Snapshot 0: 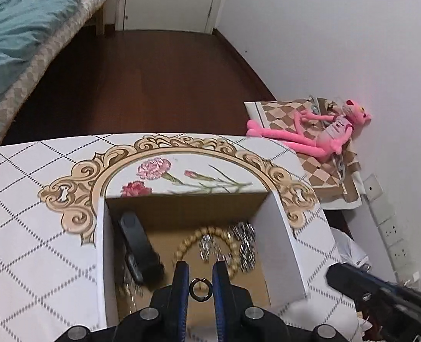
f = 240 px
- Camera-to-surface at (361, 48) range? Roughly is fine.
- About 69 cm from the camera.
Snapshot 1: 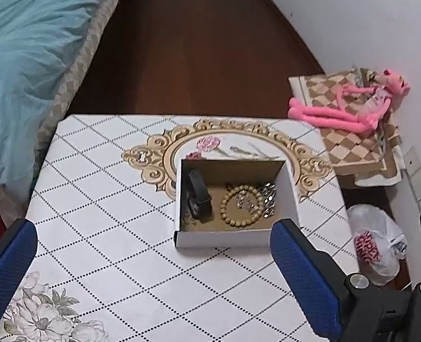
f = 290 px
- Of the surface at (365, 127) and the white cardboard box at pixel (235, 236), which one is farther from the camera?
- I'd go with the surface at (365, 127).
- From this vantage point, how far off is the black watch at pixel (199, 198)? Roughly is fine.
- Its depth is about 43 cm.
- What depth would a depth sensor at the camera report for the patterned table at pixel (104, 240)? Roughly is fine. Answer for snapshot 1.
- 41 cm.
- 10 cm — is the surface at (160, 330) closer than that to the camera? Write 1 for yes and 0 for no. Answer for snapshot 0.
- 1
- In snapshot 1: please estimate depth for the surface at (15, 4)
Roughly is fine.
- The surface at (15, 4) sits about 61 cm away.
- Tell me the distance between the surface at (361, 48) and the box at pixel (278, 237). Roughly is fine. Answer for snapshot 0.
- That's roughly 90 cm.
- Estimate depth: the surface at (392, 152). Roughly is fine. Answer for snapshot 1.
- Roughly 89 cm from the viewpoint.
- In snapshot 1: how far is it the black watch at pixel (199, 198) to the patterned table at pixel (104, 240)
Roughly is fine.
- It's about 16 cm.
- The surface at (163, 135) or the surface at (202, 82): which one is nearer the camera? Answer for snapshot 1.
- The nearer one is the surface at (163, 135).
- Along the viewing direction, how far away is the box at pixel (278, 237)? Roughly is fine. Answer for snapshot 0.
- That's 23 cm.
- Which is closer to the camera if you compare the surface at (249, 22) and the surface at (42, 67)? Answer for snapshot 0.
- It looks like the surface at (42, 67) is nearer.
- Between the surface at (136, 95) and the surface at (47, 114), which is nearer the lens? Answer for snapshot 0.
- It's the surface at (47, 114).
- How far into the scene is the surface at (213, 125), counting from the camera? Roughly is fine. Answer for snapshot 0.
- Somewhere near 114 cm.
